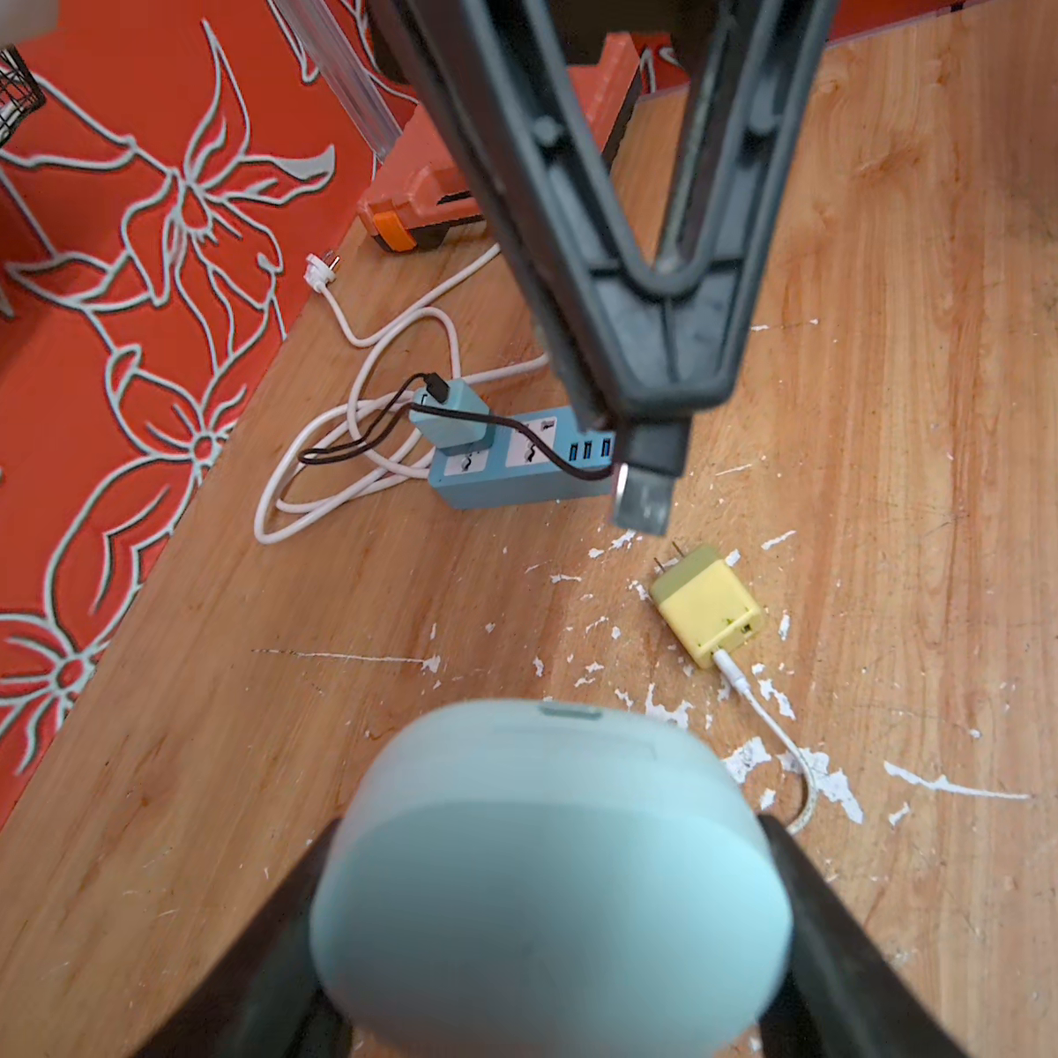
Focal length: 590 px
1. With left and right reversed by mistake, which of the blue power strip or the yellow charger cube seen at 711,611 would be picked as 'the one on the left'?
The yellow charger cube
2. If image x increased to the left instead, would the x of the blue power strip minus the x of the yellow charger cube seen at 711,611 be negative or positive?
Positive
